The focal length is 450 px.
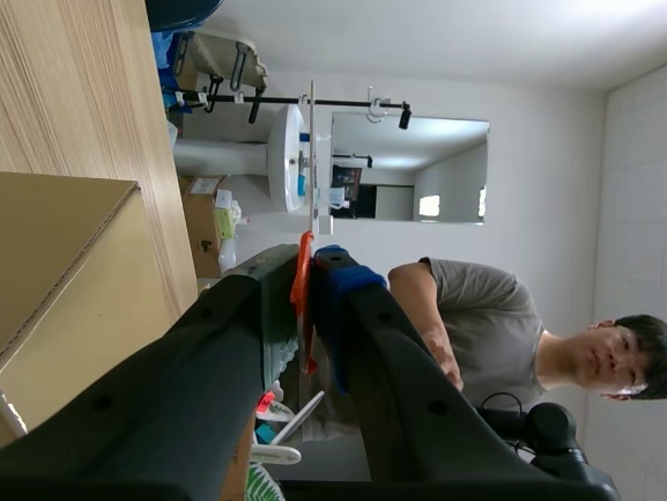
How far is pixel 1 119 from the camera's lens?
250 mm

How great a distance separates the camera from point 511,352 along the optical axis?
3.281 ft

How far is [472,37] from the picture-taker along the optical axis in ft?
6.167

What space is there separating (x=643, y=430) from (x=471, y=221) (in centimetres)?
132.0

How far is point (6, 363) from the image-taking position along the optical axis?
11.3 centimetres

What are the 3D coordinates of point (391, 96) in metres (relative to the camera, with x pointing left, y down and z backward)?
(-0.312, -0.828, -2.416)

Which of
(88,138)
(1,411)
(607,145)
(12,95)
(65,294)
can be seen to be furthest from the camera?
(607,145)

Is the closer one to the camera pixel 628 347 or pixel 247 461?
pixel 247 461

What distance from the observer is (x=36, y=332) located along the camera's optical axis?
12.4 cm

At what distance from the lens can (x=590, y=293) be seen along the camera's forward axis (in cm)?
247.4

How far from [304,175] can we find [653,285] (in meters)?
1.782

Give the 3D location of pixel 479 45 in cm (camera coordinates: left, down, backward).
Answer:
(-64.3, -90.4, -195.2)

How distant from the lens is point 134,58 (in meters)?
0.408

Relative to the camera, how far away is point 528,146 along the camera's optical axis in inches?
95.29

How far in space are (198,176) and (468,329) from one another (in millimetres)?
1623

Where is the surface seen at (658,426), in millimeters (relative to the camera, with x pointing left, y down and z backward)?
(-1477, 801, -1978)

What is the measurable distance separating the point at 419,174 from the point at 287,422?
2050 millimetres

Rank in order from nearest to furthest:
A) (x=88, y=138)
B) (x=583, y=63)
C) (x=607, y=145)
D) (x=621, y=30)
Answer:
(x=88, y=138) < (x=621, y=30) < (x=583, y=63) < (x=607, y=145)

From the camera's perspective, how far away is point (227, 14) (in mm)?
1786

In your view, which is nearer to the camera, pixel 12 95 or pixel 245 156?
pixel 12 95

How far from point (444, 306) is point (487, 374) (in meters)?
0.184

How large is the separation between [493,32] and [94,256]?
203.4cm
